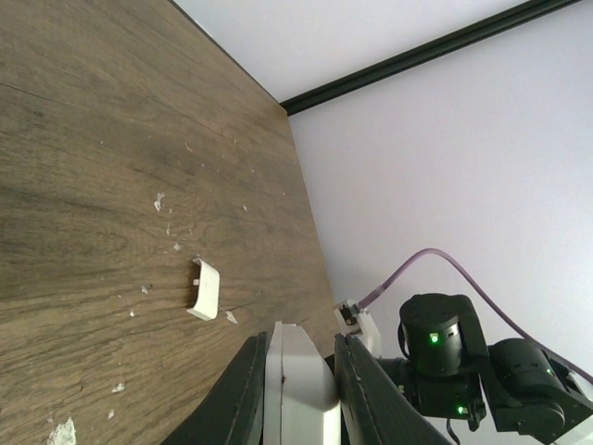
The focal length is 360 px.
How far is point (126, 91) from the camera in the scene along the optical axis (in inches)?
13.45

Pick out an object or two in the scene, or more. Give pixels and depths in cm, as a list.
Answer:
- remote (298,394): 6.3 cm

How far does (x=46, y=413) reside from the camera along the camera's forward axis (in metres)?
0.201

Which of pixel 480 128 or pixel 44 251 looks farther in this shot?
pixel 480 128

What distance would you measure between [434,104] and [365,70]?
0.557ft

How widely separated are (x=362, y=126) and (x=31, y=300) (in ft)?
2.443

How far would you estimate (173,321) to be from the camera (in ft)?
1.032

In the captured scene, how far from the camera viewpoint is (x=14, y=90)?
23.7 centimetres

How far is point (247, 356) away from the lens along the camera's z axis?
0.256 ft

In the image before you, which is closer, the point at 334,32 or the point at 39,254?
the point at 39,254

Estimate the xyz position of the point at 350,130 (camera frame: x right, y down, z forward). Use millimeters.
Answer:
(117, -221, 843)

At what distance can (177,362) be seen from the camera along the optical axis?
304 millimetres

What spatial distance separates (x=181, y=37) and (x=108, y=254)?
0.337m

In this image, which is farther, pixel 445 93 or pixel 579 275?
pixel 445 93

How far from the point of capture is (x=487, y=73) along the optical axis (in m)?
0.755

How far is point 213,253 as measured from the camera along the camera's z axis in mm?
404

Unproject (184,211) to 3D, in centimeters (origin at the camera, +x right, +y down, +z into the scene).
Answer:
(-11.9, -1.4, 37.5)

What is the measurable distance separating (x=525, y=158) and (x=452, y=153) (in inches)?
5.44
